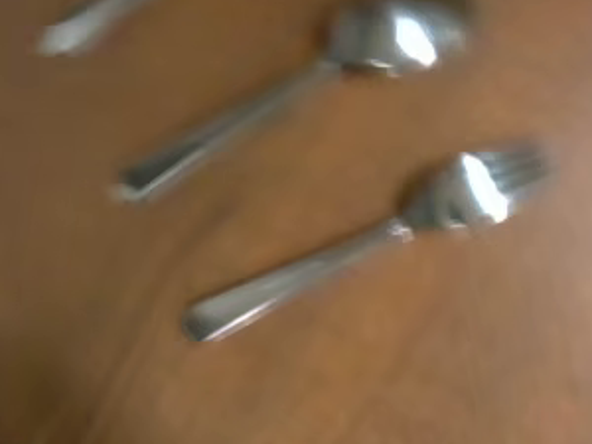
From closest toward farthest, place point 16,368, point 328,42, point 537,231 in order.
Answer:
point 537,231 → point 328,42 → point 16,368

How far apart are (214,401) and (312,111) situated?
5.72 inches

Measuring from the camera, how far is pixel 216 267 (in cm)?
30.8

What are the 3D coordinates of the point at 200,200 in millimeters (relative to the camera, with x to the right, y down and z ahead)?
(-45, -10, 310)

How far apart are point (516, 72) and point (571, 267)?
91 millimetres

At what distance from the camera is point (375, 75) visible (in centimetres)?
29.8

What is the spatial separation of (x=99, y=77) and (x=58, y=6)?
0.042 metres

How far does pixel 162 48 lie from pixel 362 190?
11.9 centimetres

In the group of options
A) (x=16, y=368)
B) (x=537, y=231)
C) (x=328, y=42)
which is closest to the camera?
(x=537, y=231)

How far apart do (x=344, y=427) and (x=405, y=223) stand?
3.88 inches

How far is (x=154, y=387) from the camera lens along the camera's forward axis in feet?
1.019

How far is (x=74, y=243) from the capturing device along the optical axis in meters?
0.321

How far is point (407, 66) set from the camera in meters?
0.295

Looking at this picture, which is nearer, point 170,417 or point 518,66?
point 518,66

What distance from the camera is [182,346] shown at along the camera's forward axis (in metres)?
0.309

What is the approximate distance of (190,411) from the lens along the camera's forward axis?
307 millimetres

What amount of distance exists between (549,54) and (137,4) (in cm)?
19.6

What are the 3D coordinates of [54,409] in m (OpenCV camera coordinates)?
(-0.119, 0.093, 0.320)

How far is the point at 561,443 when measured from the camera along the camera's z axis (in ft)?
0.905

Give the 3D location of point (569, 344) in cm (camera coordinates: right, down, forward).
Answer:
(12.2, 5.5, 27.7)

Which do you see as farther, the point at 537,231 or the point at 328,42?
the point at 328,42

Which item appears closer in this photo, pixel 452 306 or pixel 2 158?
pixel 452 306

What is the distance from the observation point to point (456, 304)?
0.940 feet
